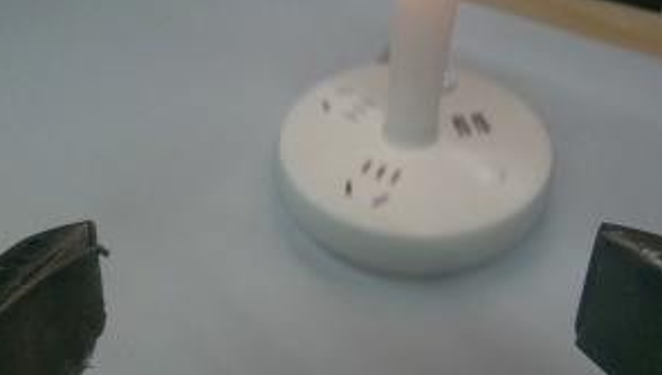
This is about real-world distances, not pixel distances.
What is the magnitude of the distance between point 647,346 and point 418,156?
135mm

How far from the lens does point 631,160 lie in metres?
0.25

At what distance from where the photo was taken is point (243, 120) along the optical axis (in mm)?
276

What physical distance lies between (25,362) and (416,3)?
152 mm

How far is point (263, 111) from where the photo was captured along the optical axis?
0.922 ft

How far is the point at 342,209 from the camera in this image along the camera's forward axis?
0.616 ft

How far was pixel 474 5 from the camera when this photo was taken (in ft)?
1.19

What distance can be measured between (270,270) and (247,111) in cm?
11.4

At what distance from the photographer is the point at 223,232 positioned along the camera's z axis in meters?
0.22

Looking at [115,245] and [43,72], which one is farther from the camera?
[43,72]

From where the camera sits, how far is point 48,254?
73 mm

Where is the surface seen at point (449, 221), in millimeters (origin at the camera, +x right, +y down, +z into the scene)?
(43, 13, 182)

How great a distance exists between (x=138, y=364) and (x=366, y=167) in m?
0.12

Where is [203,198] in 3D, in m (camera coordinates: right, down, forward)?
(-0.062, 0.005, 0.233)

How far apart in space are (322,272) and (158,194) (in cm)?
9.4

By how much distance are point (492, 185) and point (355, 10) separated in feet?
0.71

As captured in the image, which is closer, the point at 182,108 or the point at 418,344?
the point at 418,344

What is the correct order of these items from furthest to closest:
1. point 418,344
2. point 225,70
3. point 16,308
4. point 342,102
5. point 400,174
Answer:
point 225,70, point 342,102, point 400,174, point 418,344, point 16,308

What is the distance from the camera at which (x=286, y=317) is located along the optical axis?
186 millimetres

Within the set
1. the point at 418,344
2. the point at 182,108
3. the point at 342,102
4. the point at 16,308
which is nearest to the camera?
the point at 16,308

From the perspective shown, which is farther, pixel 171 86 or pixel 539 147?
pixel 171 86

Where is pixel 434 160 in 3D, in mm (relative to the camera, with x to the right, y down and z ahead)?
(42, -11, 204)

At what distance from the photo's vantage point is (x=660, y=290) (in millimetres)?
75
